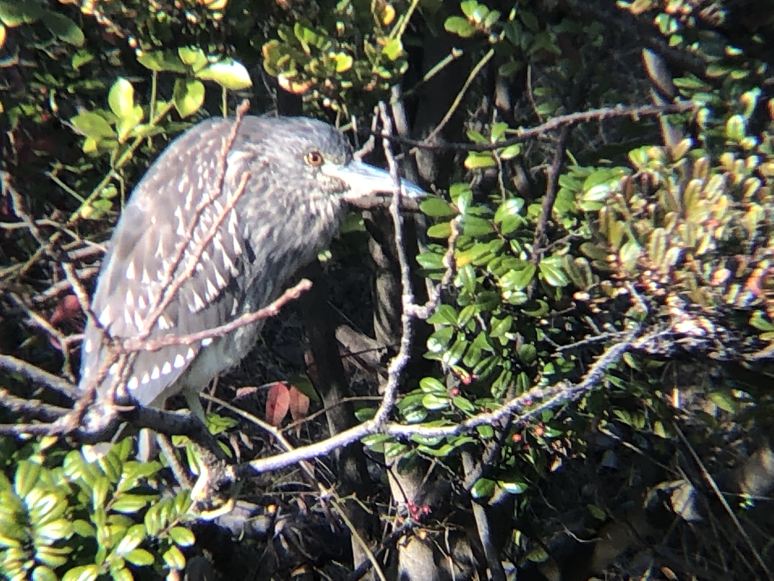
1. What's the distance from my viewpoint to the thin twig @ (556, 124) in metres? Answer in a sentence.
It's roughly 1.39 meters from the lens.
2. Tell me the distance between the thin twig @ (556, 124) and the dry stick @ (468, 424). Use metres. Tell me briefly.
Estimated: 0.39 meters.
